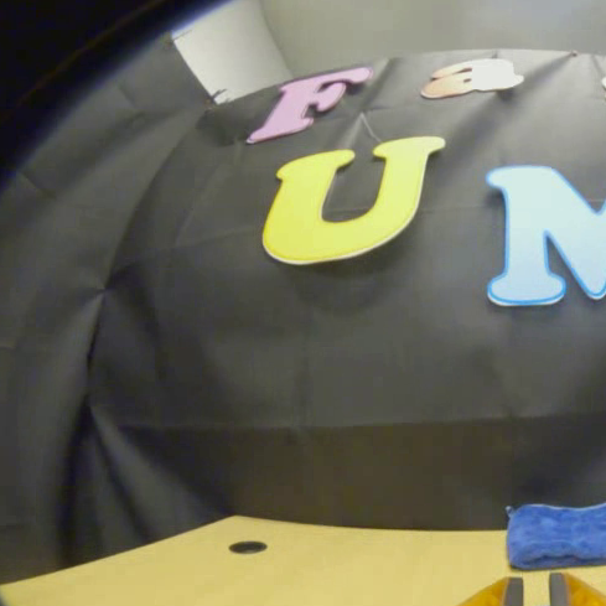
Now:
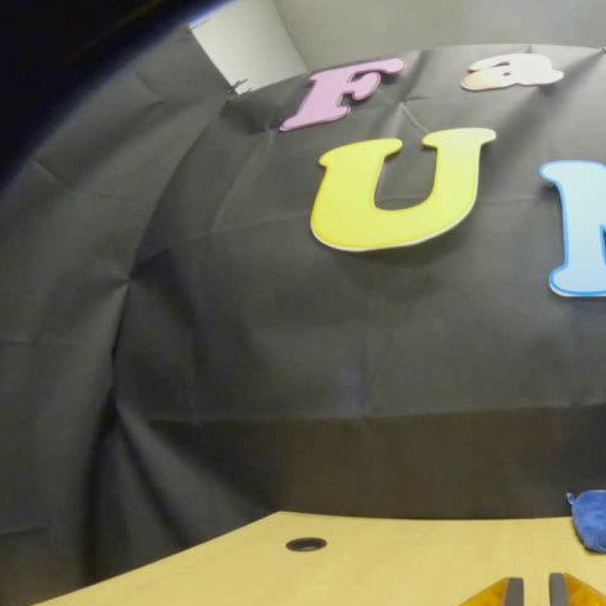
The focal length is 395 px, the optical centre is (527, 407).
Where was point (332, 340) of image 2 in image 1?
[279, 351]
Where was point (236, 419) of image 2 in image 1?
[194, 426]
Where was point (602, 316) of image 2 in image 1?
[543, 325]
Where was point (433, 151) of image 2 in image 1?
[382, 162]
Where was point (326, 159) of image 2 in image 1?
[283, 171]
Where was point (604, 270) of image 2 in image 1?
[545, 278]
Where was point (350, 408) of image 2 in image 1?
[294, 417]
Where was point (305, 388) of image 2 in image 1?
[254, 398]
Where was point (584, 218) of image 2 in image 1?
[528, 225]
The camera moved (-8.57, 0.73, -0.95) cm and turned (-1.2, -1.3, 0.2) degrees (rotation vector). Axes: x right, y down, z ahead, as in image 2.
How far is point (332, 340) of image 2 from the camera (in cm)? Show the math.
Same point in image 1: (279, 351)
Lens distortion: too large to triangulate
Estimated depth ≈ 57.3 cm
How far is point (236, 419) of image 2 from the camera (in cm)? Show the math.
Same point in image 1: (194, 426)
Lens distortion: too large to triangulate
Estimated depth ≈ 54.6 cm
